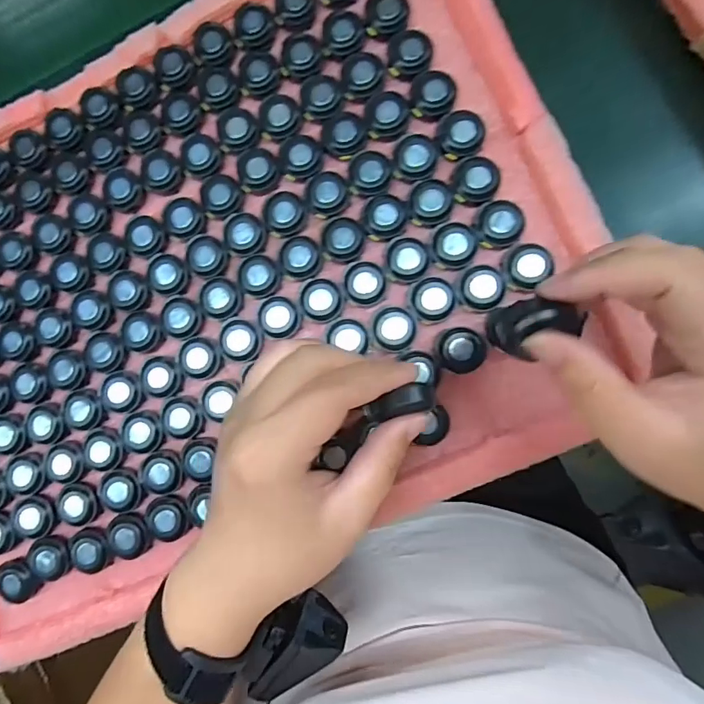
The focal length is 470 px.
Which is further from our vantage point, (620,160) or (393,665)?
(620,160)

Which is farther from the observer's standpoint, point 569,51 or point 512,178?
point 569,51

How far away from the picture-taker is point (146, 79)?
0.31m

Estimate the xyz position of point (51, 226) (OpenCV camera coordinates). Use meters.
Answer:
(-0.218, -0.091, 0.314)

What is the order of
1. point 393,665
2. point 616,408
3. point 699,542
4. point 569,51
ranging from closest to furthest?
point 616,408, point 699,542, point 393,665, point 569,51

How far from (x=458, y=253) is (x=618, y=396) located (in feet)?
0.47

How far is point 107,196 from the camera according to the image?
0.31 m

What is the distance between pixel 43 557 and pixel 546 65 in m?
0.51

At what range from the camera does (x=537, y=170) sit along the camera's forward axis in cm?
30.9

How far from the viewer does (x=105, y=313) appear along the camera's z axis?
31.0cm

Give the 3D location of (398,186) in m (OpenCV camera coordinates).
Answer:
(0.029, -0.110, 0.317)

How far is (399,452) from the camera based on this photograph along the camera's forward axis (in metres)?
0.20

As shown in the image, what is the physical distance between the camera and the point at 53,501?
1.005 ft

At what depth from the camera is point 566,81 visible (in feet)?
1.19

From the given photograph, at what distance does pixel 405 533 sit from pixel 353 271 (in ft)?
0.61

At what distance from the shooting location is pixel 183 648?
207mm

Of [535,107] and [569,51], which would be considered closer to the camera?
[535,107]

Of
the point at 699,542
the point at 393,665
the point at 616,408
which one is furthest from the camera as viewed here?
the point at 393,665

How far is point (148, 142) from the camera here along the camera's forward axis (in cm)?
31.4

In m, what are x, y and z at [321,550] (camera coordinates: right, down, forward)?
(-0.014, 0.082, 0.194)

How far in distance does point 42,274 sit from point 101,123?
118mm

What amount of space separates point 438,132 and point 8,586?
0.42 meters

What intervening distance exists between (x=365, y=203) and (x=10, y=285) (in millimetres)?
263
